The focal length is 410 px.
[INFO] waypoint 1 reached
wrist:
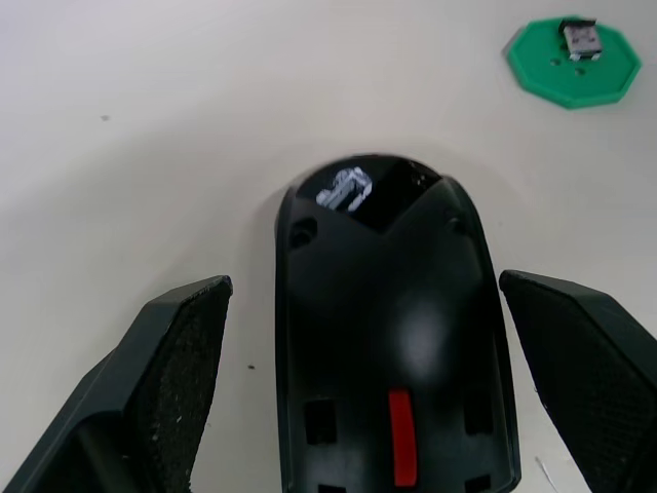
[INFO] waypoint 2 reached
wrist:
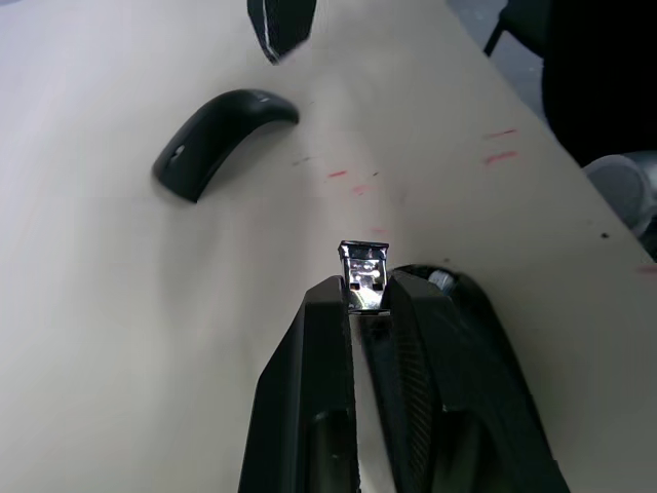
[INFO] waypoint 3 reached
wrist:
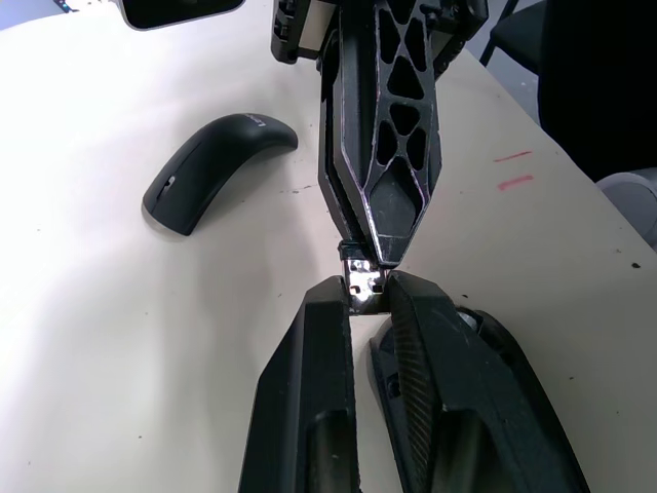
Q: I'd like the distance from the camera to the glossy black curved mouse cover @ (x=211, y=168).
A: 24.9 cm.
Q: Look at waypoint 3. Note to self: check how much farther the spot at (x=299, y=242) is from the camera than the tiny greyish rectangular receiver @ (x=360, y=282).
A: 13.3 cm.
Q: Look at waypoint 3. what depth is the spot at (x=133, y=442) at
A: 17.7 cm.
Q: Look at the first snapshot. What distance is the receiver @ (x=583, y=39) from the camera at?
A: 16.4 cm.
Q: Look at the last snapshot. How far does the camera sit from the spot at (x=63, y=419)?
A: 19.0 cm.
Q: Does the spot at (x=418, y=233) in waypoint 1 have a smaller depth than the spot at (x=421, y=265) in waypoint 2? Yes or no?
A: Yes.
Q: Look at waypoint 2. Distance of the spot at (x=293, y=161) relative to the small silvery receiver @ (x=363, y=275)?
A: 18.6 cm.
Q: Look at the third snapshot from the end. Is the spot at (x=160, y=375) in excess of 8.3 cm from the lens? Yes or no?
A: No.
